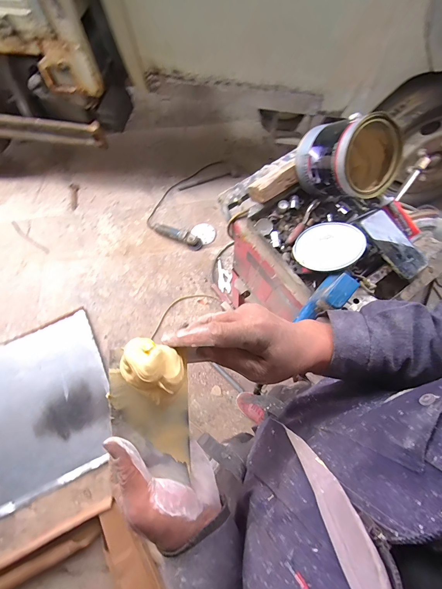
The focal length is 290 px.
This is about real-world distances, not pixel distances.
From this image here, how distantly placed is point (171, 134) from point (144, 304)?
118.3 centimetres

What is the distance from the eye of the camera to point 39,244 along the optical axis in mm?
1728

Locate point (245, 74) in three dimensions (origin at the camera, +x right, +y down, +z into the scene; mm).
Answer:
(117, -1035, 1368)

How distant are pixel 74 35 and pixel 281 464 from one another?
1.566 m

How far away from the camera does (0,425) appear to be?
1.389 metres

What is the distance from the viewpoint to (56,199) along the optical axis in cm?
188.5

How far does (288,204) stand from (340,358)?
49.6 cm

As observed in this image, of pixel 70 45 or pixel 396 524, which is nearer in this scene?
pixel 396 524

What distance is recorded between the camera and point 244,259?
2.793 feet

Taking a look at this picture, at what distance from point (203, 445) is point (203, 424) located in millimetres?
824

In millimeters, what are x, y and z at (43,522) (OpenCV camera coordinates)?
(-790, 1014, 1295)

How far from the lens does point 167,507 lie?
0.261 metres

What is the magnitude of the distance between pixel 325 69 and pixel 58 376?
1.834m

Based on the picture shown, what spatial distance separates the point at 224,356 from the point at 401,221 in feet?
1.962

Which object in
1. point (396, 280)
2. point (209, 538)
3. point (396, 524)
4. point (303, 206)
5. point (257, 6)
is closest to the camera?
point (396, 524)

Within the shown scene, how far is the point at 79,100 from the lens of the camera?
1425 millimetres

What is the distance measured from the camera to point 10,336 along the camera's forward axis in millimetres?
1549

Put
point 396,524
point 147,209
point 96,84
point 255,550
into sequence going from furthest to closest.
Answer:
point 147,209
point 96,84
point 255,550
point 396,524

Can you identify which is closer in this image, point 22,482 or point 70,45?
point 70,45

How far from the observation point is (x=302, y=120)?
5.094 ft

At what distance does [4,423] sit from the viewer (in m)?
1.395

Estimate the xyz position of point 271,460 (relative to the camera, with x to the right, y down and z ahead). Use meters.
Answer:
(0.058, 0.189, 0.332)

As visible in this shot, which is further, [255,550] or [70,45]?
[70,45]
